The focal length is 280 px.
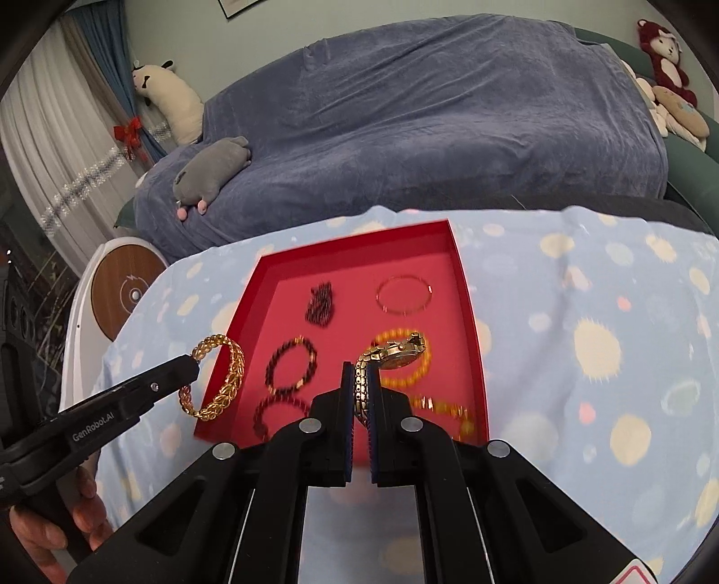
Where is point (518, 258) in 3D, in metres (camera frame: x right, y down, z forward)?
(0.181, -0.050, 0.283)

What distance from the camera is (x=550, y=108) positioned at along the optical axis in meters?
0.658

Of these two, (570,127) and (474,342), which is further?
(570,127)

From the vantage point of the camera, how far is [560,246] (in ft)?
0.879

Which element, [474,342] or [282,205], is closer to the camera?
[474,342]

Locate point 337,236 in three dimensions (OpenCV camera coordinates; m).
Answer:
(-0.036, -0.100, 0.419)

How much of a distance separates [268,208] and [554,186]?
3.070 ft

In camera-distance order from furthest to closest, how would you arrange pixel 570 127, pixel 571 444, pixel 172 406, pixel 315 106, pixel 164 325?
pixel 315 106, pixel 570 127, pixel 164 325, pixel 172 406, pixel 571 444

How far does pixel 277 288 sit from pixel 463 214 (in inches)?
11.01

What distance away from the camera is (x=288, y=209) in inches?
34.31

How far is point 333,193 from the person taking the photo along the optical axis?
0.817 m

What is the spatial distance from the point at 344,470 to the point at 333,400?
0.030 metres

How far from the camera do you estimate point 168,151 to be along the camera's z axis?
1.297 metres

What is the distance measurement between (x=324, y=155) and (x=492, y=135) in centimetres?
57.2

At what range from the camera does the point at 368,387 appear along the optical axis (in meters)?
0.103

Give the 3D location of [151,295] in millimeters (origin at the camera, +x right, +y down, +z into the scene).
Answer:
(-501, -15, 530)

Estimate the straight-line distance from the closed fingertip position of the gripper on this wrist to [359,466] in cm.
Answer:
11.4

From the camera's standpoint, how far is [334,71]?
91.8 cm

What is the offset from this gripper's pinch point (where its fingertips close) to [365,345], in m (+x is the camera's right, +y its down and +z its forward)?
(0.003, 0.006, 0.143)

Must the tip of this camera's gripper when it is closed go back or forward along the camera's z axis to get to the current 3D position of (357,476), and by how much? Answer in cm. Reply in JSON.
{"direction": "forward", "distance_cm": 6.0}

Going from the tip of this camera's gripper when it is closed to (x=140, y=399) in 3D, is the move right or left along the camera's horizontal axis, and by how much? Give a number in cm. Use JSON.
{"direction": "left", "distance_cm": 11.7}

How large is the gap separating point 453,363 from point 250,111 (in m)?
1.526

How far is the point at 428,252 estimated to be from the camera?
12.64 inches

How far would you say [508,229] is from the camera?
0.319 m

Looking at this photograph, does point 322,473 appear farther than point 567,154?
No

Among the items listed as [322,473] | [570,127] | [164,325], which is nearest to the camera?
[322,473]

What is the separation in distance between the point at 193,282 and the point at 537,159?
3.107 feet
